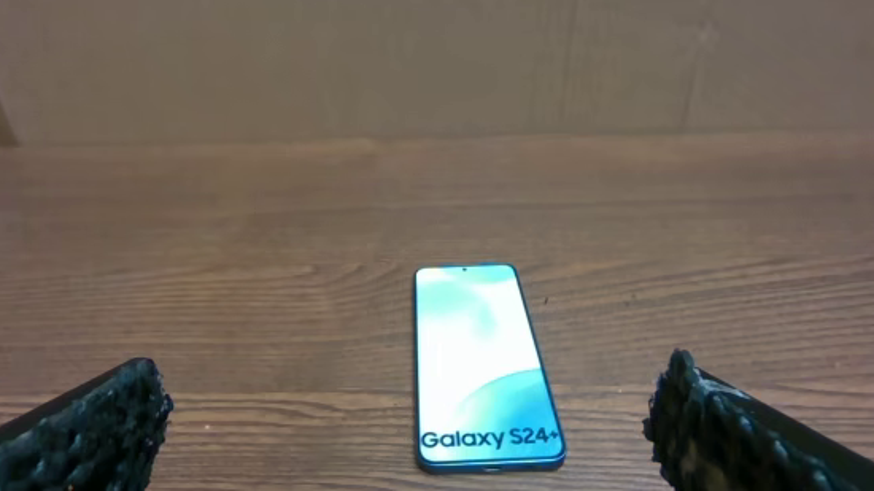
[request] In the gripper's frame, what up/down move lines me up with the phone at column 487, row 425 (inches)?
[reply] It's 5.8 in down in the gripper's frame.
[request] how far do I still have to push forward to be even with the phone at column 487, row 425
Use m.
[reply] Around 0.119 m forward.
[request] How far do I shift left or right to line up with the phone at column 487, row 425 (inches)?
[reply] It's 1.4 in to the right.
